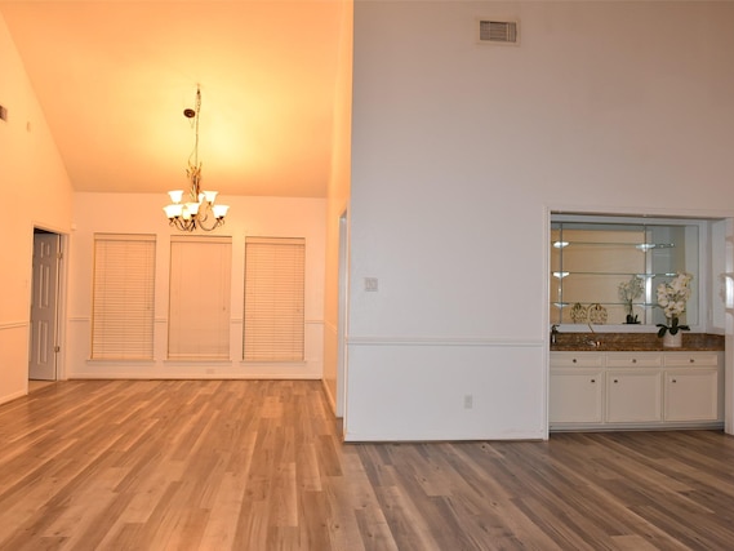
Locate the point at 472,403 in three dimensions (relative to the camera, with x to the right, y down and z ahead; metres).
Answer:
(0.92, 1.11, 4.98)

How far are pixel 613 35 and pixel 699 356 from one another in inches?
123

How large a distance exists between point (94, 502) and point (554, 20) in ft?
17.2

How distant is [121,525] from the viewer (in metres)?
3.02

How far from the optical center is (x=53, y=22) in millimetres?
5894

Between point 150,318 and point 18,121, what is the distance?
314 centimetres

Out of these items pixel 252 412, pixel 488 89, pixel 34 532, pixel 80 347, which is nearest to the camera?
pixel 34 532

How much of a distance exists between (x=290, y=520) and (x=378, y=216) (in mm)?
2641

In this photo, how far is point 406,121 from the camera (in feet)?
16.4

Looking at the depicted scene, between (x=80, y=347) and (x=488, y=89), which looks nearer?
(x=488, y=89)

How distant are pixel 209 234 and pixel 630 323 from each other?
5718 mm

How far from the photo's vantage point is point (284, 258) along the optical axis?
852 centimetres

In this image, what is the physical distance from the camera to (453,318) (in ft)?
16.4

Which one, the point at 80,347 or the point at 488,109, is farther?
the point at 80,347

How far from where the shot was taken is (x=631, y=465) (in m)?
4.33

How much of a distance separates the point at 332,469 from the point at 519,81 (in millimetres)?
3664

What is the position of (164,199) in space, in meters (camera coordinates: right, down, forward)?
(-2.96, -1.11, 8.26)

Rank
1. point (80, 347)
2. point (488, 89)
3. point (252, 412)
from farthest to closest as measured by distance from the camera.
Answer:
point (80, 347)
point (252, 412)
point (488, 89)

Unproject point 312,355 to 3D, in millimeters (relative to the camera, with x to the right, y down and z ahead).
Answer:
(-805, 1184, 8431)

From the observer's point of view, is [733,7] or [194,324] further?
[194,324]

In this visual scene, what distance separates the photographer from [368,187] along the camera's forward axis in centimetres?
493

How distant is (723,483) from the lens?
3.94 m

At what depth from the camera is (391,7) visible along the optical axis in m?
4.96
